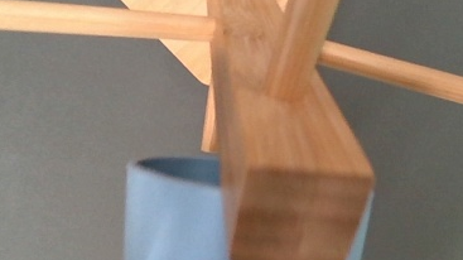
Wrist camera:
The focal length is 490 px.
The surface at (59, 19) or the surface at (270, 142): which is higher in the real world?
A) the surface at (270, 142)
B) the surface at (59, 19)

A)

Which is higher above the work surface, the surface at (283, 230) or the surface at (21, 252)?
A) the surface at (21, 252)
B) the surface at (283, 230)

B)

